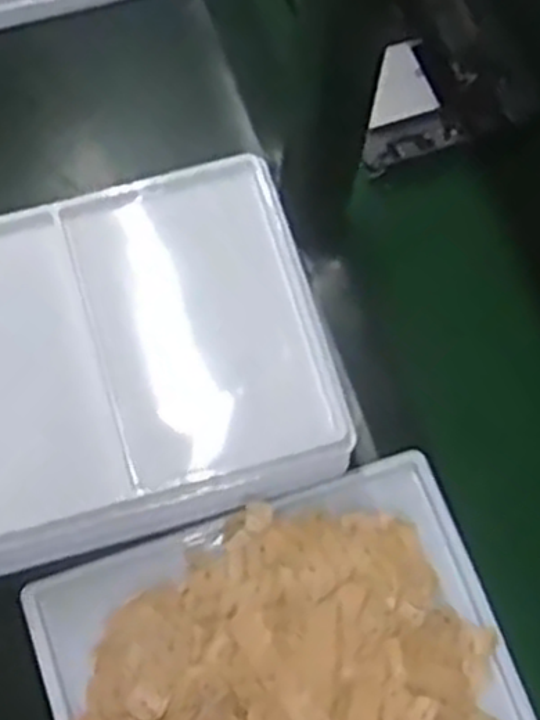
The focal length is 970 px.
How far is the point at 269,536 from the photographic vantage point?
0.718m

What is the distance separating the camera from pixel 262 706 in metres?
0.667

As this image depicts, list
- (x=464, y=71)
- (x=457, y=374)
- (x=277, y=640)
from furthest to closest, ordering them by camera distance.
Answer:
(x=464, y=71) → (x=457, y=374) → (x=277, y=640)

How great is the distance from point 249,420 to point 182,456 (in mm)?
84

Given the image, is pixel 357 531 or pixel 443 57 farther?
pixel 443 57

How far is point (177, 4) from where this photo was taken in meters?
0.936

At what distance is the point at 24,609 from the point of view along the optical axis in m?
0.708

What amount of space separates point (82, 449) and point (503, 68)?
52.4 centimetres

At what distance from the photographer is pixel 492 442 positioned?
0.782 metres

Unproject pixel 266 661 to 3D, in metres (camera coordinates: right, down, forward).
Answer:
(-0.003, 0.218, 0.680)

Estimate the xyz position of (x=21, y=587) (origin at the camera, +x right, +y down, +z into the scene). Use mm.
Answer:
(-187, 171, 713)

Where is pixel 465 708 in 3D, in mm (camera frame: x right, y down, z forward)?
(144, 255, 683)

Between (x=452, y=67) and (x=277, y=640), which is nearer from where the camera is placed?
(x=277, y=640)

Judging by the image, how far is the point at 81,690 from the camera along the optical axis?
677 millimetres

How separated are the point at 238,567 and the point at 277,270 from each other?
234mm

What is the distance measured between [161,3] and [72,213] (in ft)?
0.948

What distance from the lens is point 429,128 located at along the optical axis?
872 mm

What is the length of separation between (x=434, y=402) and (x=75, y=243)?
1.032ft

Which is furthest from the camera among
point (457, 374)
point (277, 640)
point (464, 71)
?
point (464, 71)

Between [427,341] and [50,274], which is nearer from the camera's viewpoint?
[50,274]

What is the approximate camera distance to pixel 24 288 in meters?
0.742

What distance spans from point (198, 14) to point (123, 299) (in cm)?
33.3

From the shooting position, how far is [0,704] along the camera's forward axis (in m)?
0.686
